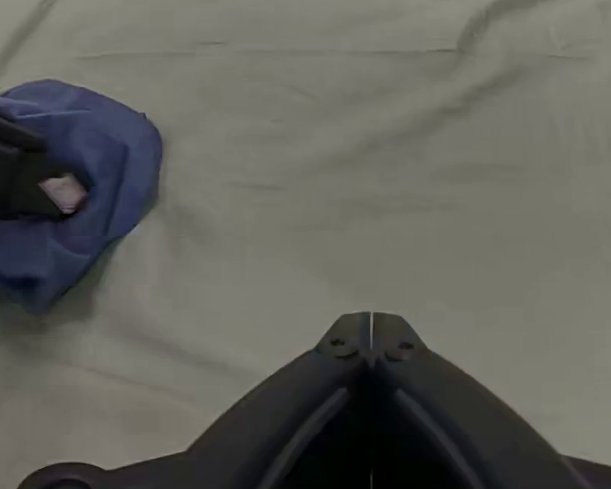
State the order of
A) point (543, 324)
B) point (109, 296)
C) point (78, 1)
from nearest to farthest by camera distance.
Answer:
point (543, 324) < point (109, 296) < point (78, 1)

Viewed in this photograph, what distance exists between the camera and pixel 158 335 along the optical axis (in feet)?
0.822

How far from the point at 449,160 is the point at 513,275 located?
8.5cm

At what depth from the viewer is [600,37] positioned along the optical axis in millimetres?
289

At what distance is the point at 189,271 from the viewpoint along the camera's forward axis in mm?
264

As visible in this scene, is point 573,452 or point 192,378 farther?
point 192,378

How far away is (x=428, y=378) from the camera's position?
9.0 cm

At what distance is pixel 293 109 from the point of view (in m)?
0.303

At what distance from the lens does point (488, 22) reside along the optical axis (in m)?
0.312

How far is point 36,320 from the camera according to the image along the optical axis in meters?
0.265

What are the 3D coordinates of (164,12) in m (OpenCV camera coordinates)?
(-0.146, -0.219, 0.382)

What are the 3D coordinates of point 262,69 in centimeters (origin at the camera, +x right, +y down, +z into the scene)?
(-3.7, -13.4, 32.6)

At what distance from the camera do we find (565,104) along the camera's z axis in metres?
0.268

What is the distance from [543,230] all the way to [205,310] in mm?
202

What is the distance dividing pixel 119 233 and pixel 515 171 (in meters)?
0.257

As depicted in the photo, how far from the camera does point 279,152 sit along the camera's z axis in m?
0.290

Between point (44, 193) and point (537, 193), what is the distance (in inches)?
11.95

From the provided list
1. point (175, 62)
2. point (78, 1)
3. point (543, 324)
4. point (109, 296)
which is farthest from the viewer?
point (78, 1)

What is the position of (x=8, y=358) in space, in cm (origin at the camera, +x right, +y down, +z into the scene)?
(-19.9, 8.7, 25.6)

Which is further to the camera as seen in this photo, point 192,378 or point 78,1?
point 78,1

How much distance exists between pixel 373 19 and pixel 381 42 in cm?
3.2

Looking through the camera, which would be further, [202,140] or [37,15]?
[37,15]

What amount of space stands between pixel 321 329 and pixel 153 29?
1.042ft
